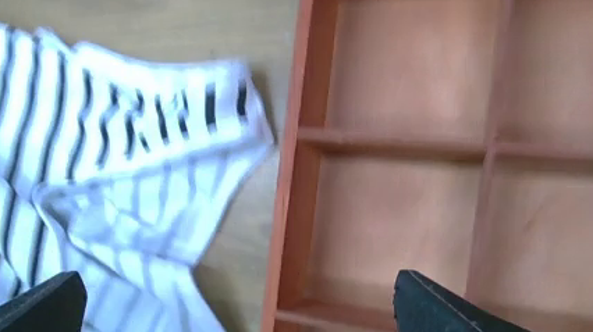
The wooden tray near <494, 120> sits 5.5 in from the gripper's fingertips.
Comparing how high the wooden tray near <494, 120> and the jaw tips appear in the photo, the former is higher.
